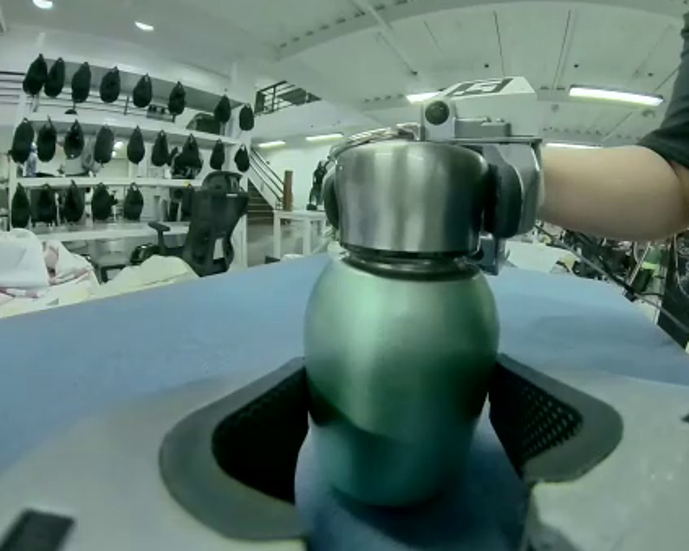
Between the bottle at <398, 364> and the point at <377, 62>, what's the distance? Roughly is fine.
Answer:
Best guess: 3.8 m.
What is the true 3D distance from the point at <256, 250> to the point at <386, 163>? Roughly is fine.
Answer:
They're about 3.8 m apart.
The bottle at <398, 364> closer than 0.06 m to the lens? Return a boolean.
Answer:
False
